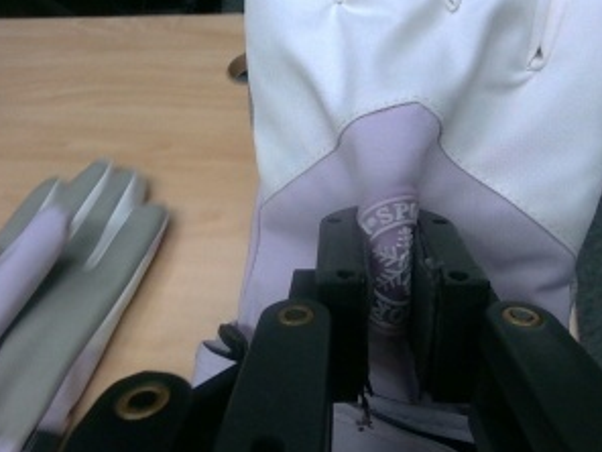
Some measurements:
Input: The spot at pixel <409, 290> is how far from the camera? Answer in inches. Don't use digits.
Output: Four inches
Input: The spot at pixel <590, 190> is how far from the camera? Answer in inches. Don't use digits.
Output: Four inches
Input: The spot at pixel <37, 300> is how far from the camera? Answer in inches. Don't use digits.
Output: Eleven inches
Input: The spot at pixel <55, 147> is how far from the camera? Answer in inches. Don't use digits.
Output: Sixteen inches
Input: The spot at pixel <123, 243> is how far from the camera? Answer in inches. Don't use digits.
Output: Eleven inches
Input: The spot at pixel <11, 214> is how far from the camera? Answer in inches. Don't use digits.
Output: Fourteen inches
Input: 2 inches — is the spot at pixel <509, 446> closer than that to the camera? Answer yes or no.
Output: No
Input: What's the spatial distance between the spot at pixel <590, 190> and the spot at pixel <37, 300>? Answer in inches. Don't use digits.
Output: Eleven inches
